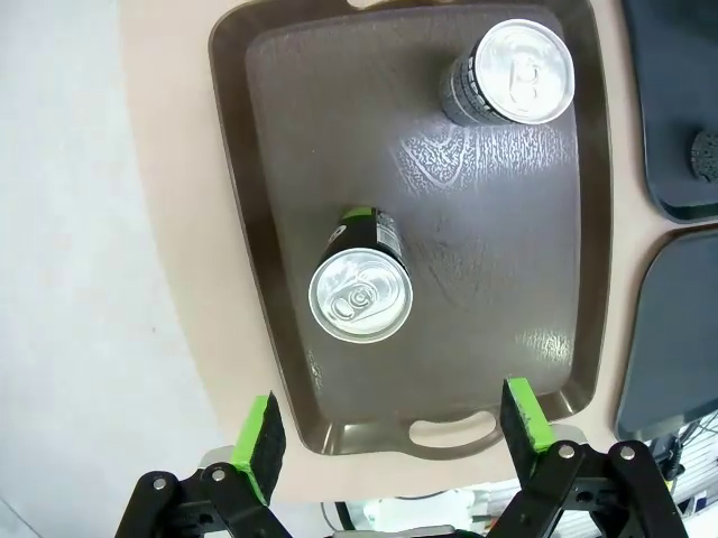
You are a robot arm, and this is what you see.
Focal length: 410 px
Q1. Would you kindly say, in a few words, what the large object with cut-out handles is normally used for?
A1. Carrying or serving items

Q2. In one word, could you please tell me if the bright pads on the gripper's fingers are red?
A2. Green

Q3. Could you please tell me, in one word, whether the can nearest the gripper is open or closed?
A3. Closed

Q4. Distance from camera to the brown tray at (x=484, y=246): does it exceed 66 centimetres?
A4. No

